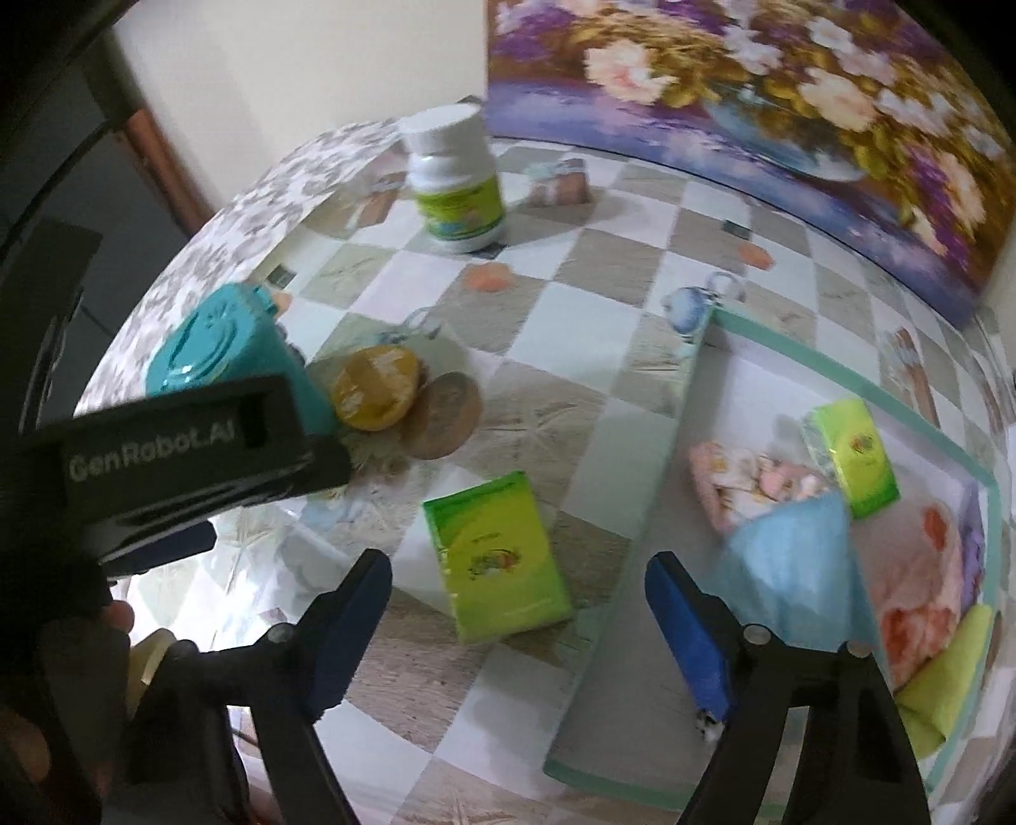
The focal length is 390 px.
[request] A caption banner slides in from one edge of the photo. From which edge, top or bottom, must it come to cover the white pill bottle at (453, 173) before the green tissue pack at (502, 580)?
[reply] top
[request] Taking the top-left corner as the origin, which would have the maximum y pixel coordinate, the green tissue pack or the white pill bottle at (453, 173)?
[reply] the green tissue pack
